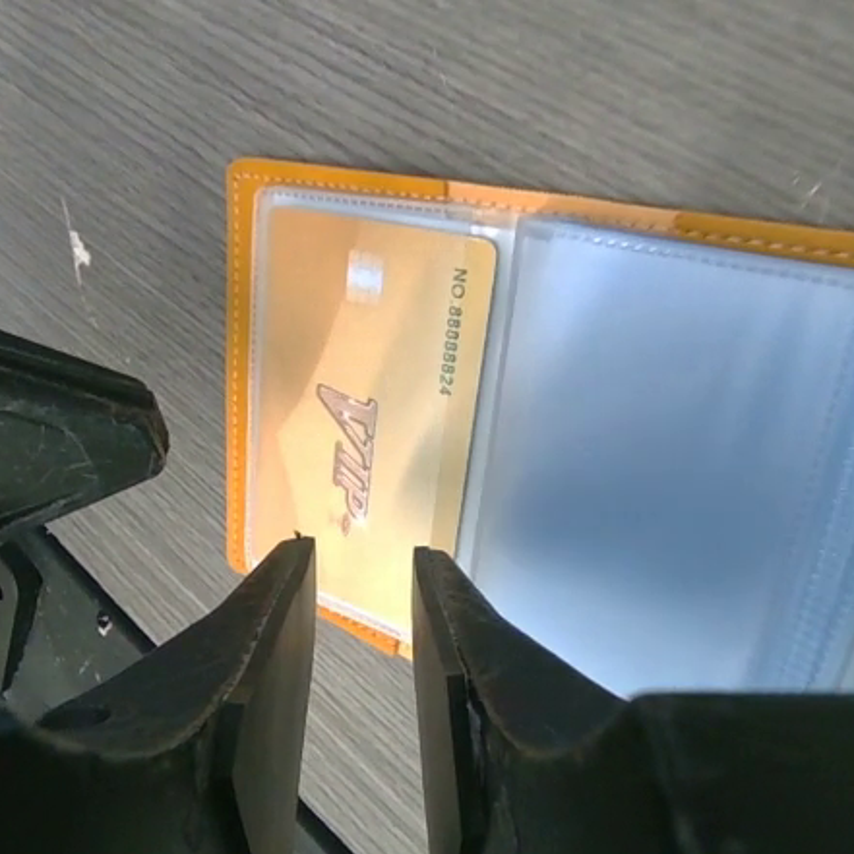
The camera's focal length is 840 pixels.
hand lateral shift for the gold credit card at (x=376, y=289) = right 0.4 cm
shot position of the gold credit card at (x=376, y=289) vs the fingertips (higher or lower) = higher
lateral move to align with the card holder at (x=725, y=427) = right 5.8 cm
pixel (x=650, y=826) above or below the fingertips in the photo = below
